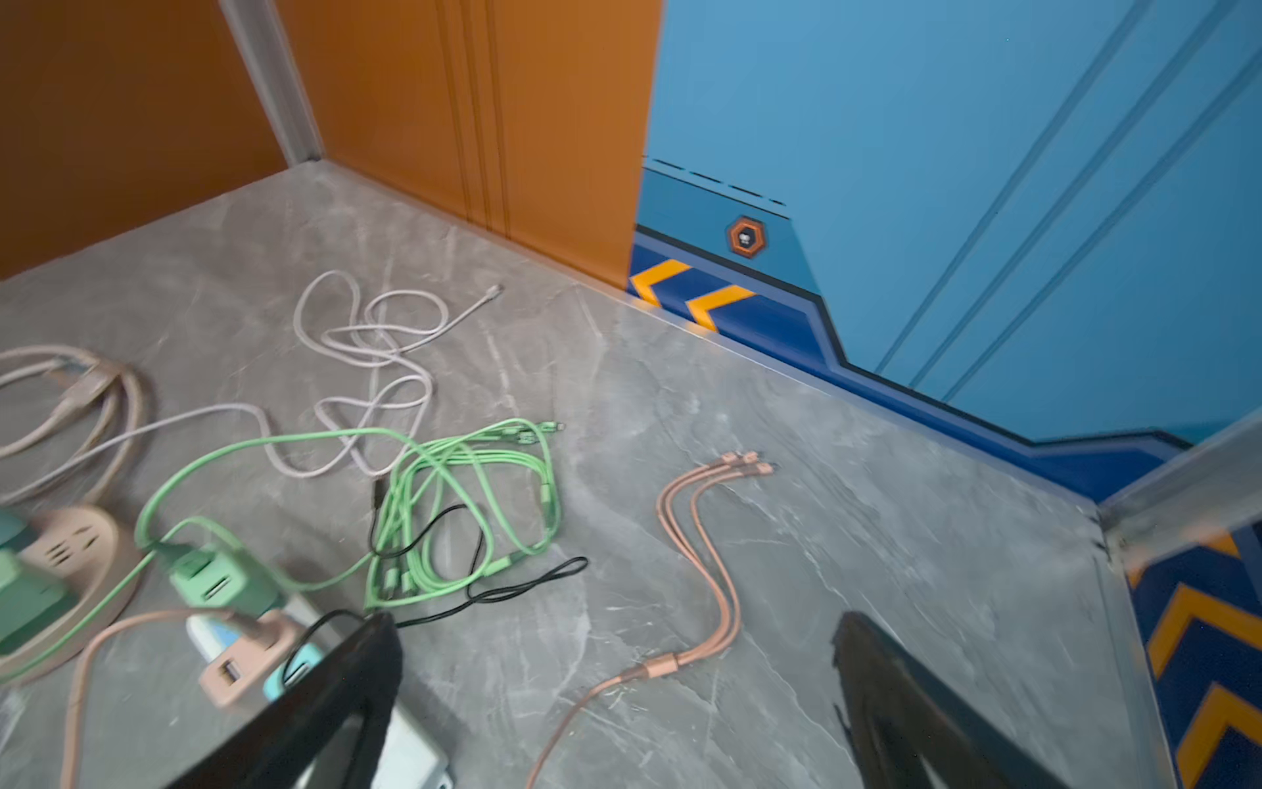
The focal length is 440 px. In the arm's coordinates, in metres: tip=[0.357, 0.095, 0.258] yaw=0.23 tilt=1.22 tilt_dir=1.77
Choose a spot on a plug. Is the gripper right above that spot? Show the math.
Plug: pixel (243, 667)
Going straight down, the gripper lands at: (575, 757)
Gap right in the image: about -0.175 m
Gap up in the image: about 0.029 m
Image right, in the arm's axes = (cos(yaw), sin(yaw)) = (cos(0.23), sin(0.23)) = (0.974, 0.228)
Image up, in the arm's axes = (-sin(yaw), cos(yaw)) = (-0.228, 0.974)
Move = gap right * image right + gap up * image up = -0.175 * (0.974, 0.228) + 0.029 * (-0.228, 0.974) = (-0.177, -0.012) m
Target = tip + move = (0.357, 0.095) + (-0.177, -0.012) = (0.180, 0.083) m
Distance to move = sqrt((-0.177)^2 + (-0.012)^2) = 0.177 m
Lined up (within 0.02 m)? 0.177 >= 0.02, so no
